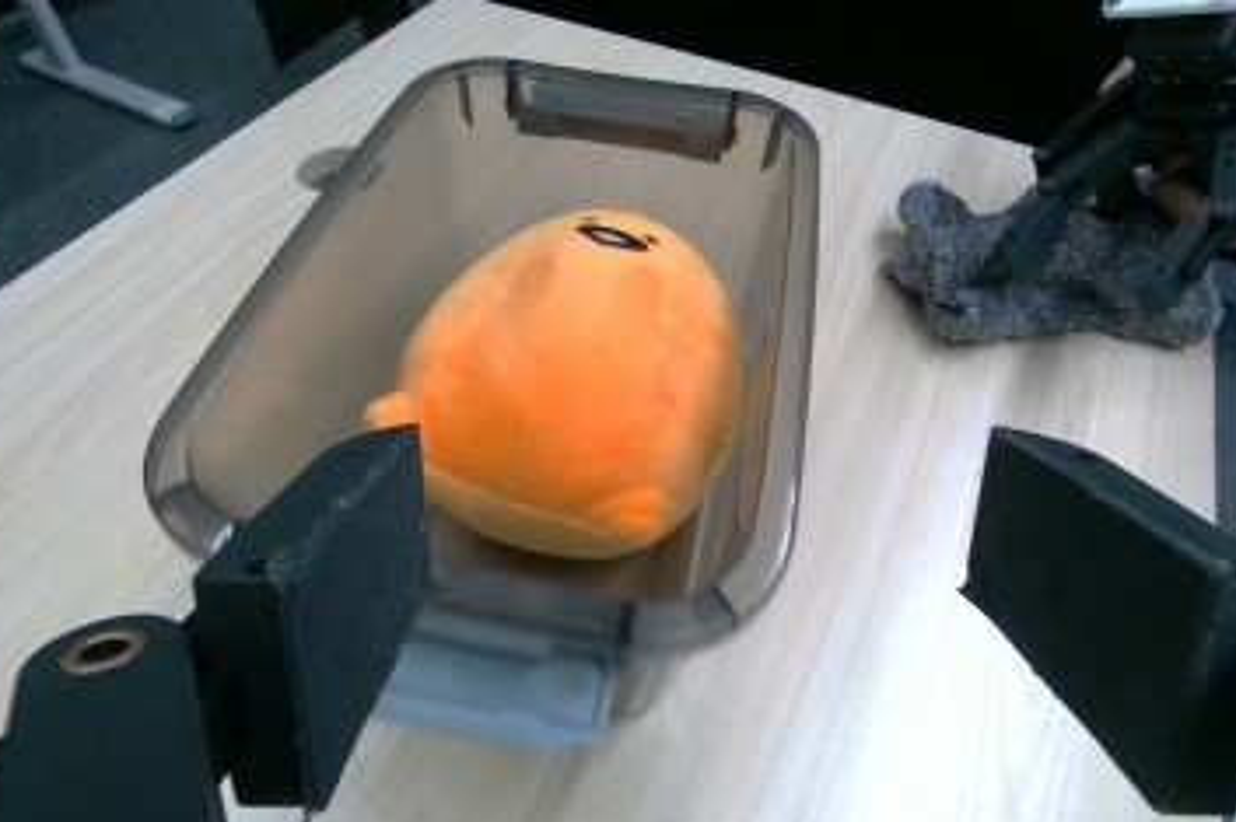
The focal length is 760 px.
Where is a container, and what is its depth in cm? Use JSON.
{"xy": [505, 145], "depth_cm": 33.5}
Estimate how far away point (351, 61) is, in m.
0.57
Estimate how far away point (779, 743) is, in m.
0.28
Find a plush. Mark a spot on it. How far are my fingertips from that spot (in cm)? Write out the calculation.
Where the fingertips would meet: at (698, 470), depth: about 11.4 cm
Plush: at (575, 372), depth: about 24.6 cm
Forward = object depth - fingertip depth = 24.6 - 11.4 = 13.2 cm
Right of the fingertips: about -2.8 cm
Down from the fingertips: about -2.3 cm
Distance = sqrt(forward^2 + right^2 + down^2) = sqrt(13.2^2 + (-2.8)^2 + (-2.3)^2) = 13.7 cm
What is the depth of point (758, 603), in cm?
17.1
